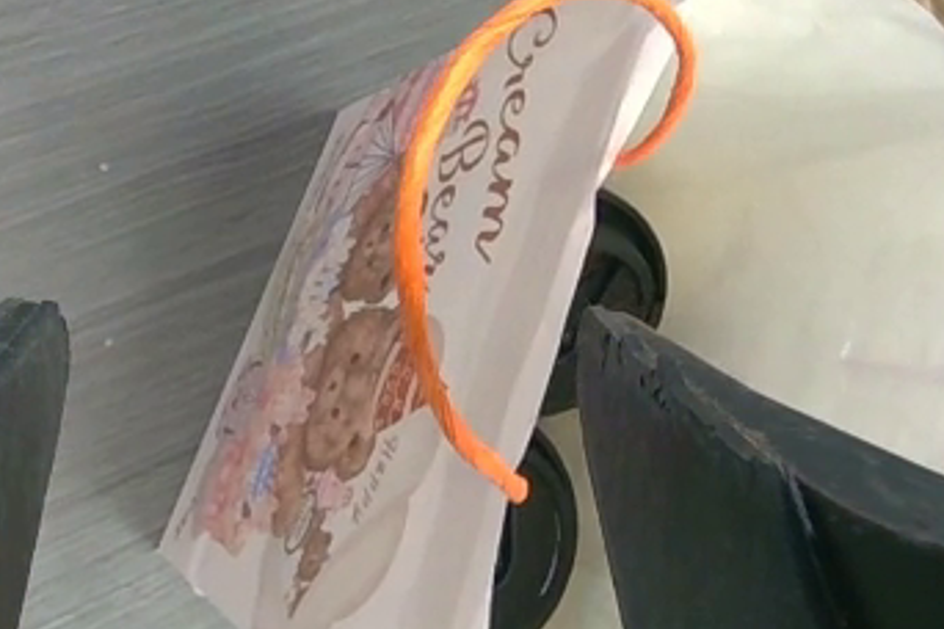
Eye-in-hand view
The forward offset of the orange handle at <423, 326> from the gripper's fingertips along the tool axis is 6.3 cm.
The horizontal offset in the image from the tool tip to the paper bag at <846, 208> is 15.9 cm to the right.
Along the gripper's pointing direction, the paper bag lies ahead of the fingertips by 12.5 cm.
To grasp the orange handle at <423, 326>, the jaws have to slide right.
